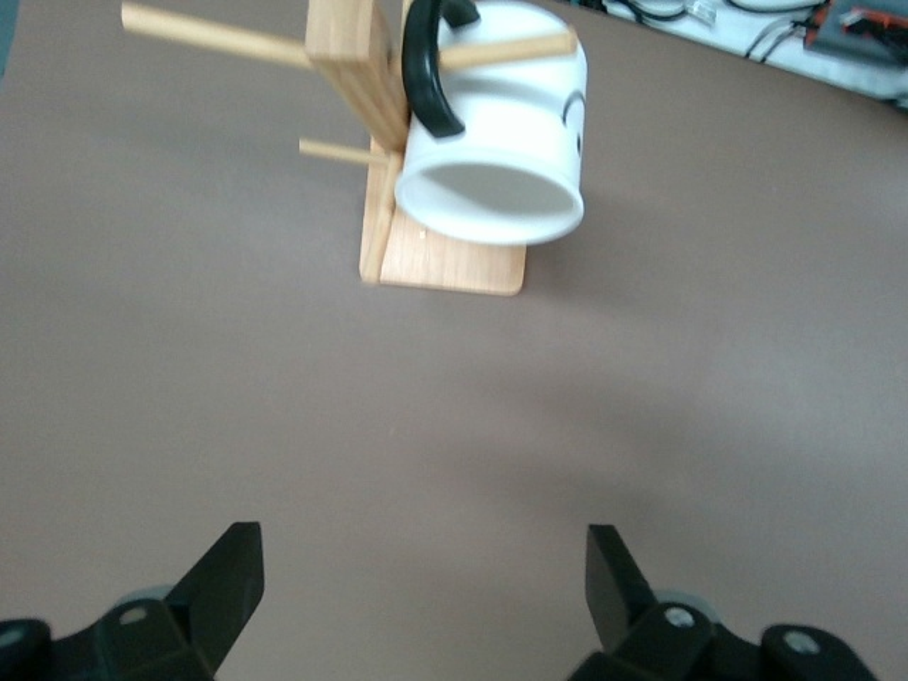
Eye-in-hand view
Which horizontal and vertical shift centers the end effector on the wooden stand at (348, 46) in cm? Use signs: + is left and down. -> 3.1, -17.1
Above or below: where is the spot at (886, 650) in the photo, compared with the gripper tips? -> below
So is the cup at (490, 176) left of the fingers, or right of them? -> right
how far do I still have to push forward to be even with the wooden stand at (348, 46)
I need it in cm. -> 5.6
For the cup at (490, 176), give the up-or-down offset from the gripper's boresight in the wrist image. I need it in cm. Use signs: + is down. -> -13.8
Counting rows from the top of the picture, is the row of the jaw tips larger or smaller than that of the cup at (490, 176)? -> larger
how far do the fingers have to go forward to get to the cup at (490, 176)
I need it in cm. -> 12.6
